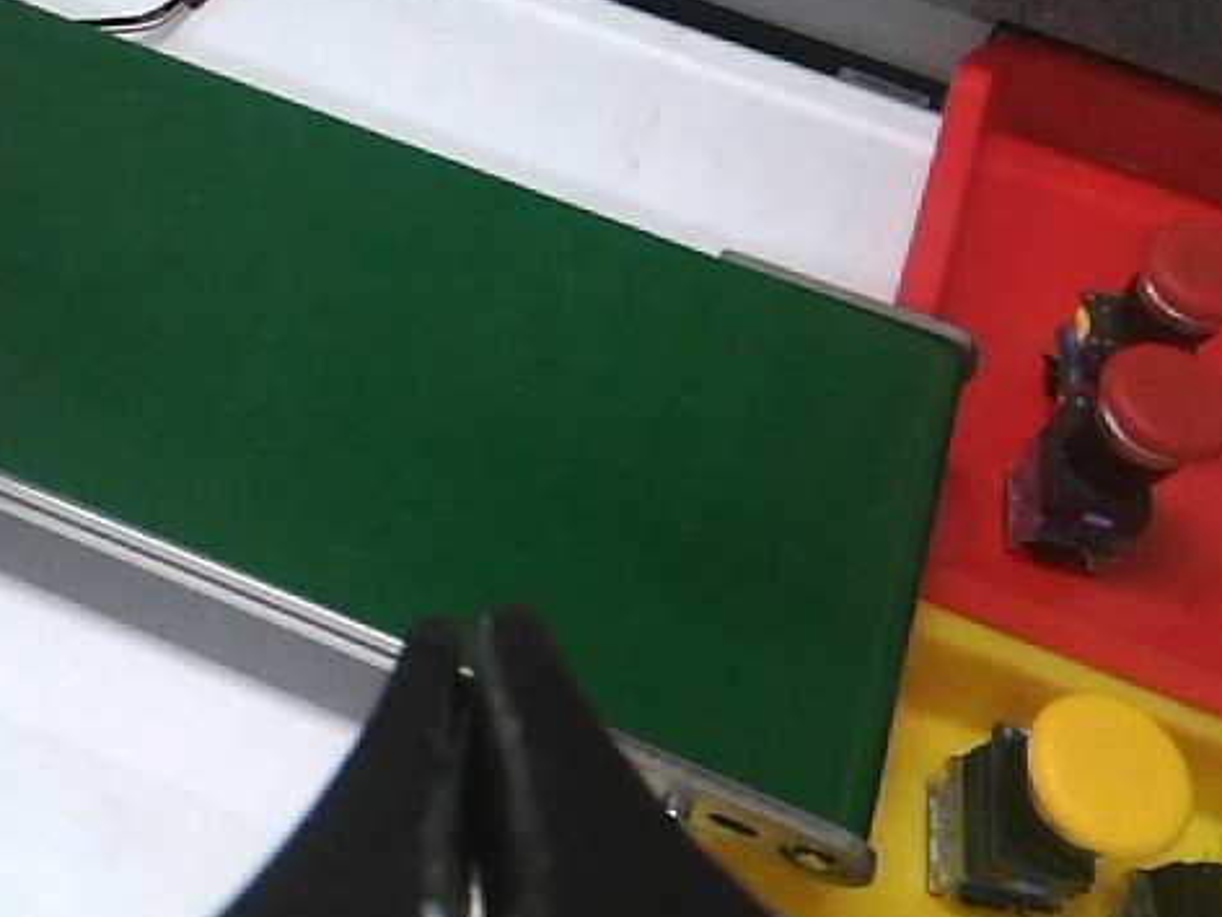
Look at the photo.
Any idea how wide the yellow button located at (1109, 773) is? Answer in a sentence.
My estimate is 37 mm.
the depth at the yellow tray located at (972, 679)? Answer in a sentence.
I'd estimate 369 mm.
